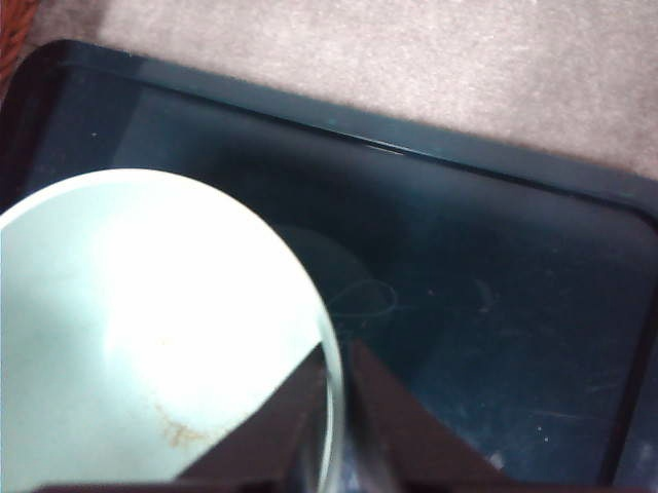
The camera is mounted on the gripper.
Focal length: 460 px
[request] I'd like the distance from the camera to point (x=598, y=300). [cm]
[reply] From where the picture was taken, point (x=598, y=300) is about 14.5 cm away.
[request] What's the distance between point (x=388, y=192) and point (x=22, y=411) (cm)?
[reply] The distance from point (x=388, y=192) to point (x=22, y=411) is 13.0 cm.
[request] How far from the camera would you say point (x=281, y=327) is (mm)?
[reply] Point (x=281, y=327) has a depth from the camera of 144 mm.
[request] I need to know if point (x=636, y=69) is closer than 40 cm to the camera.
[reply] Yes
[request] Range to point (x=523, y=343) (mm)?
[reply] The camera is separated from point (x=523, y=343) by 148 mm.
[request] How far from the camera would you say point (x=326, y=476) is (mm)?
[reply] The range from the camera to point (x=326, y=476) is 102 mm.
